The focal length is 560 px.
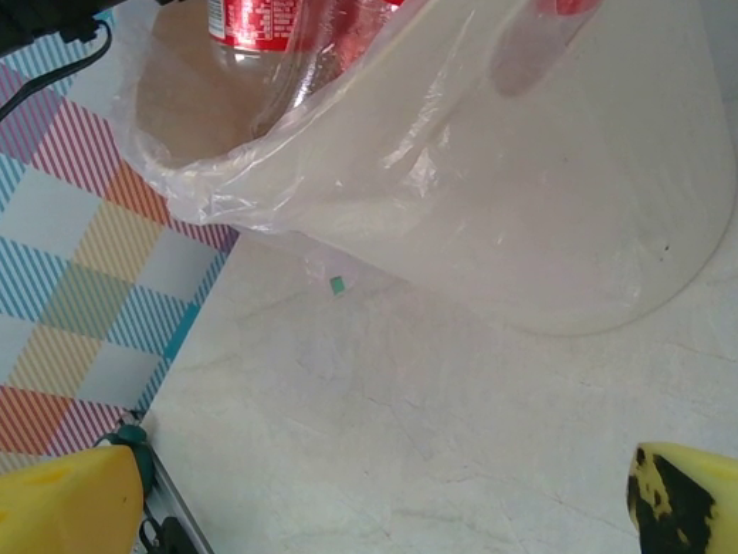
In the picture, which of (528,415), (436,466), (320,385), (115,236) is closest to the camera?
(528,415)

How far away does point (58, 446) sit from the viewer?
0.752 metres

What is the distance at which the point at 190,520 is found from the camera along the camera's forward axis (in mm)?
616

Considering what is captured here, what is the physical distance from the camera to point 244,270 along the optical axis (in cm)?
71.6

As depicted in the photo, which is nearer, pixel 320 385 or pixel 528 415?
pixel 528 415

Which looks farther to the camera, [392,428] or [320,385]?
[320,385]

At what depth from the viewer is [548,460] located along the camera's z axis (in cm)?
38.5

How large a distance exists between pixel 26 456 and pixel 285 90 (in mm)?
702

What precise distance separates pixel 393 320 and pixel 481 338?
97 millimetres

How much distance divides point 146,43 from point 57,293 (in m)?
0.490

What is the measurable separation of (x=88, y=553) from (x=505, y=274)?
251 mm

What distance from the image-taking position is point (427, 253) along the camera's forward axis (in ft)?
0.875

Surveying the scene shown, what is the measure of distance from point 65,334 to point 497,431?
1.855 ft

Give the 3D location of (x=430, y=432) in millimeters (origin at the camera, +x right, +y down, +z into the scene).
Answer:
(50, 126, 454)

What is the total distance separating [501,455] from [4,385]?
60.8 cm

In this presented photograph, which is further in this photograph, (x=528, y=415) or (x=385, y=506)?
(x=385, y=506)

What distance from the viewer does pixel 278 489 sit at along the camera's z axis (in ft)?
1.787

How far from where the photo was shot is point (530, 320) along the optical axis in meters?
0.378

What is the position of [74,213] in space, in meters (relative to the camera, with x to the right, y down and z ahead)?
(-0.355, -0.076, 0.670)

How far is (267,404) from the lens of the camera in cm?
59.8

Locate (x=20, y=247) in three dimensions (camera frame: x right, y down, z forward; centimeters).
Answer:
(-40.5, -3.4, 64.6)

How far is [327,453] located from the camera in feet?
1.706

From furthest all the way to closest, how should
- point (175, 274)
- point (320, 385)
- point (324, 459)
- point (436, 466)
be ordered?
point (175, 274) → point (320, 385) → point (324, 459) → point (436, 466)
